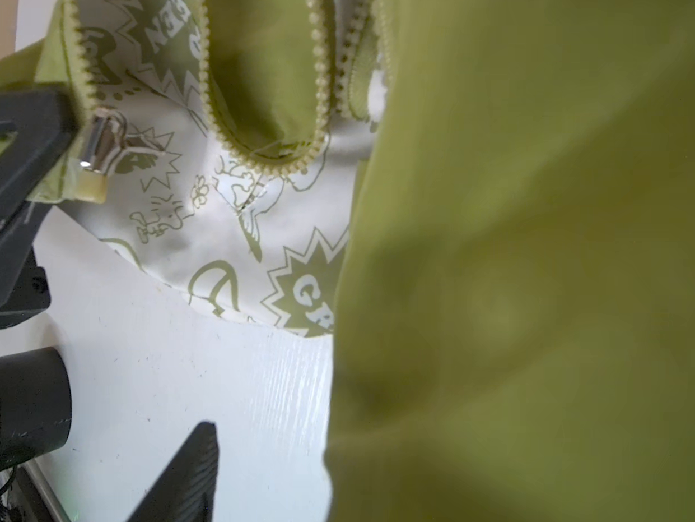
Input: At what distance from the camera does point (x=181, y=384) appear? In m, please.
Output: The camera is 0.221 m from point (x=181, y=384).
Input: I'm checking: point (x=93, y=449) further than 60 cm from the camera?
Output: no
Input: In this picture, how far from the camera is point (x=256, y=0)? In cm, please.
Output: Its depth is about 11.5 cm.
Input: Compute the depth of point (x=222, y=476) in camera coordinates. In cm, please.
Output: I'd say 20.2 cm.
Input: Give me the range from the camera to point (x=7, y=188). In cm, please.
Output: About 9.3 cm from the camera.
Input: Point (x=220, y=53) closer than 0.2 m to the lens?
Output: yes
